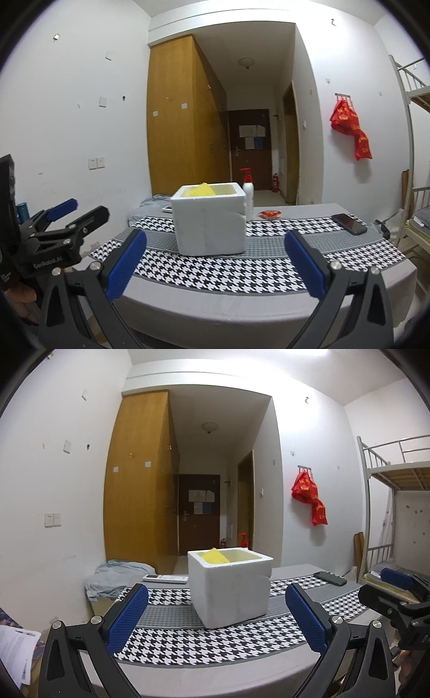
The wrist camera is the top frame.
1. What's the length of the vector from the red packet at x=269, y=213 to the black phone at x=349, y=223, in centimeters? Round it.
32 cm
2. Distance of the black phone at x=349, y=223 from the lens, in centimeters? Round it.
43 cm
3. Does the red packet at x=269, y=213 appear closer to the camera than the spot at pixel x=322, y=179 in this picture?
yes
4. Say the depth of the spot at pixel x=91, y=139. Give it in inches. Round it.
39 in
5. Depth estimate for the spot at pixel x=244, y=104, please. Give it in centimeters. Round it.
381 cm
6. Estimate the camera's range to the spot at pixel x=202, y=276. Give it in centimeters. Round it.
33 cm
